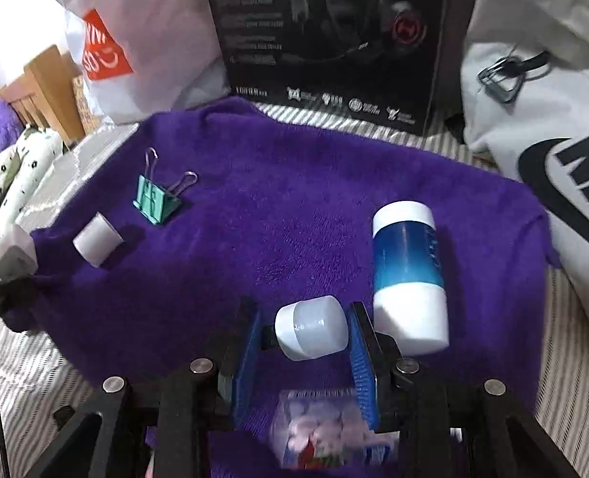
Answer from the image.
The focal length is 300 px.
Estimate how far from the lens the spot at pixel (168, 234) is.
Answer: Maybe 0.199 m.
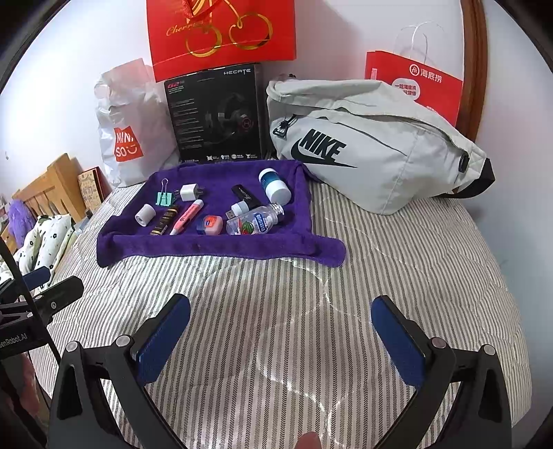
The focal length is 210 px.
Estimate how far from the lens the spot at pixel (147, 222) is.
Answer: Maybe 0.328 m.
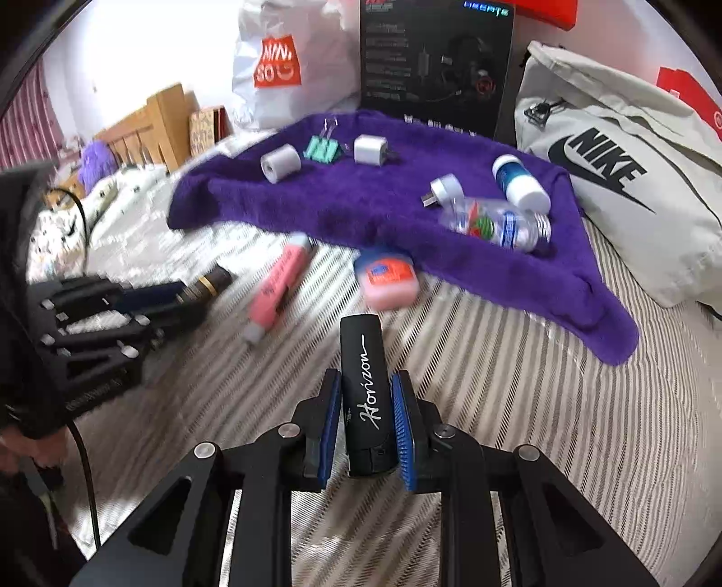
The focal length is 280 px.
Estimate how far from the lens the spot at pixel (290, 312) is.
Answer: Maybe 0.162 m.
